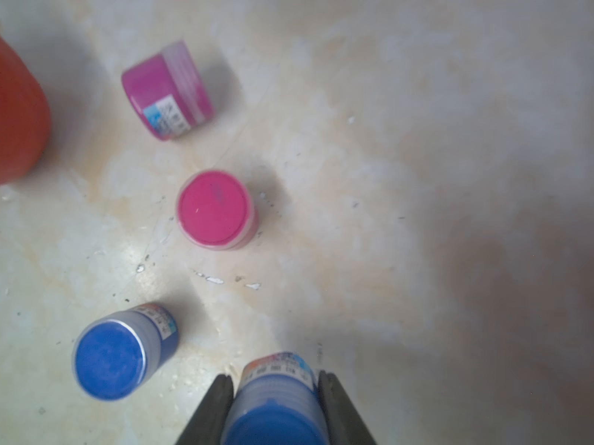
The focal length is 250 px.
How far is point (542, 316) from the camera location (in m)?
0.139

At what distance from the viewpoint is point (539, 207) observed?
0.475ft

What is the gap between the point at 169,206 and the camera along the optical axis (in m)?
0.133

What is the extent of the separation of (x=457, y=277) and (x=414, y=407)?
67 millimetres

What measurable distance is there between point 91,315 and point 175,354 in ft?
0.166

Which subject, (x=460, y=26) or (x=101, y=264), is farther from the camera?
(x=460, y=26)

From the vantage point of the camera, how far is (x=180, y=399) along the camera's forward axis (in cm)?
12.4

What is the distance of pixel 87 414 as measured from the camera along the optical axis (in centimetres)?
12.0

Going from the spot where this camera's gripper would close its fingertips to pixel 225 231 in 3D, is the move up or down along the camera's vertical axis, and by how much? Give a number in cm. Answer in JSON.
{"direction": "up", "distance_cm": 5.1}

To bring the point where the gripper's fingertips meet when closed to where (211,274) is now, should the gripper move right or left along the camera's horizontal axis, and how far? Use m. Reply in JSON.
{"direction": "left", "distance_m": 0.039}

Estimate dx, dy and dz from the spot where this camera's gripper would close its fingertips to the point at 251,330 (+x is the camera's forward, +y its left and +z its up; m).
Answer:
(0.037, 0.017, 0.001)

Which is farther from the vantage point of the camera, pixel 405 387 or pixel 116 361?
pixel 405 387

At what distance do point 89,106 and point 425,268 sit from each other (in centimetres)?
20.4

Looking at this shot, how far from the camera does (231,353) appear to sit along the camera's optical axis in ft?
0.419

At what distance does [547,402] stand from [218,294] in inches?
6.99

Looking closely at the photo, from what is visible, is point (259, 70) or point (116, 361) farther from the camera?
point (259, 70)

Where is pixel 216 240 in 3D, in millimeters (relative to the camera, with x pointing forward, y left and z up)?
(102, 34, -7)

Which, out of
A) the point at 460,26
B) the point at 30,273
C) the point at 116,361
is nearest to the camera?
the point at 116,361

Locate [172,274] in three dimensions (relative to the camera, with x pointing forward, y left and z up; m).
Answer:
(0.129, 0.068, -0.027)

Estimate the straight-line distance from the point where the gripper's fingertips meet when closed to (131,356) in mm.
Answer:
60

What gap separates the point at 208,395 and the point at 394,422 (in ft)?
0.345

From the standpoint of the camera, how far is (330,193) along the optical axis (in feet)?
0.455

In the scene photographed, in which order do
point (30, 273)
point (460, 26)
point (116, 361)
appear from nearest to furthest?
1. point (116, 361)
2. point (30, 273)
3. point (460, 26)

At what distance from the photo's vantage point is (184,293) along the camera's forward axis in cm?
12.9

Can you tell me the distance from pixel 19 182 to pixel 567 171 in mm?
300

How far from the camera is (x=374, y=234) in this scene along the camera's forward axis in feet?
0.453

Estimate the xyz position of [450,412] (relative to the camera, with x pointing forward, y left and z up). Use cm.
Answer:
(13.2, -7.8, -9.2)
